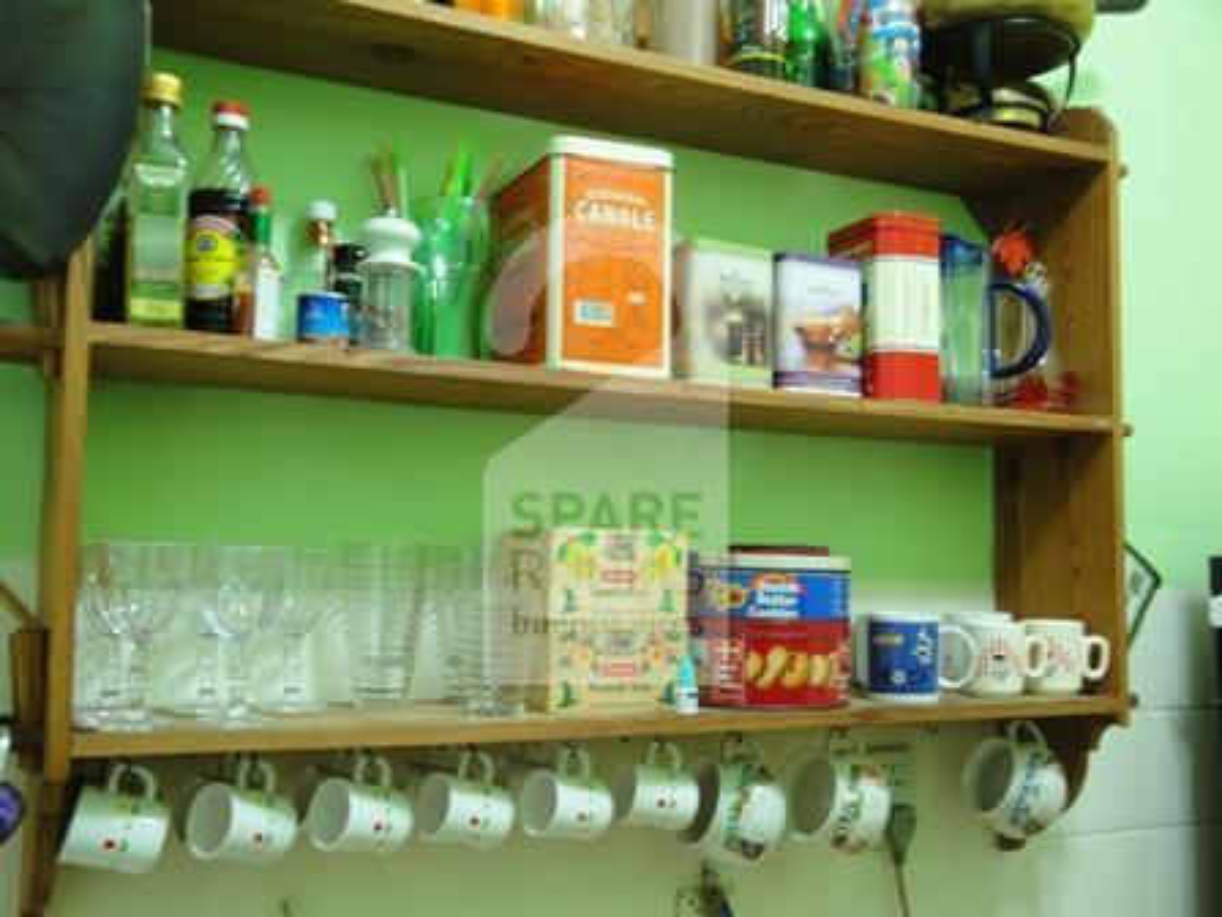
The red tin can located at (898, 301) is how far from the camera?
around 2.00 m
The stemmed glass located at (238, 615) is how far from the camera?
around 1.74 m
The glass pitcher is how far from the camera?
around 2.09 m
The drinking glass located at (140, 615) is how far from the camera?
around 1.70 m
The glass bottle located at (156, 211) is how far from the camera?
around 1.70 m
The orange tin can located at (585, 260) is how far from the camera?
around 1.82 m
Identify the one closer to the camera: the spot at pixel (1056, 555) or the spot at pixel (238, 689).
the spot at pixel (238, 689)
I want to know how far the glass bottle located at (156, 211) is from the drinking glass located at (140, 615).
around 0.37 m
